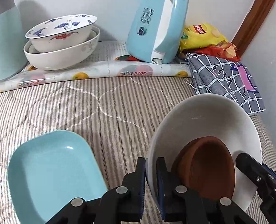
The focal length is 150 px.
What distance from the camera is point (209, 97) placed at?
11.6 cm

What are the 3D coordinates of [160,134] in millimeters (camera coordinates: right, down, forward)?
(16, 16, 102)

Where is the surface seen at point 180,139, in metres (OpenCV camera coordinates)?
(0.040, 0.025, 0.130)

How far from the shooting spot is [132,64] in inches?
12.64

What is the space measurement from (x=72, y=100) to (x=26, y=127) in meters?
0.109

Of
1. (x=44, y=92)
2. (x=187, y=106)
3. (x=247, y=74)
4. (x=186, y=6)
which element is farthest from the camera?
(x=247, y=74)

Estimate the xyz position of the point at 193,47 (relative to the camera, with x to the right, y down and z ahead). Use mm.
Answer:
(167, -206, 397)

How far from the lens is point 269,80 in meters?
0.395

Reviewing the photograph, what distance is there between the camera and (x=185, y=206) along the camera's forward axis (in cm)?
5.9

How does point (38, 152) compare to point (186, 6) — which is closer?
point (38, 152)

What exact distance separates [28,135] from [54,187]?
0.369 feet

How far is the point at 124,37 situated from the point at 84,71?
0.230 metres

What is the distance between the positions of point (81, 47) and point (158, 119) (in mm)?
214

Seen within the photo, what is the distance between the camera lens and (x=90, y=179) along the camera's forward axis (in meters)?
0.181

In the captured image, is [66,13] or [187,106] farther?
[66,13]

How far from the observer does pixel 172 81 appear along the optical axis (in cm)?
35.3

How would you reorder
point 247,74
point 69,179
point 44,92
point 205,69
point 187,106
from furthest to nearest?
point 247,74
point 205,69
point 44,92
point 69,179
point 187,106

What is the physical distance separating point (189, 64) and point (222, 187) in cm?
31.1

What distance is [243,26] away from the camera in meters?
0.431

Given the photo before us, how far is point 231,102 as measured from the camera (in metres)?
0.115

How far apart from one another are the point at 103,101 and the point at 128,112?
0.055 meters

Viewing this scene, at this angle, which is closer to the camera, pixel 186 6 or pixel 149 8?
pixel 186 6

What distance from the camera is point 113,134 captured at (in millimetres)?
243
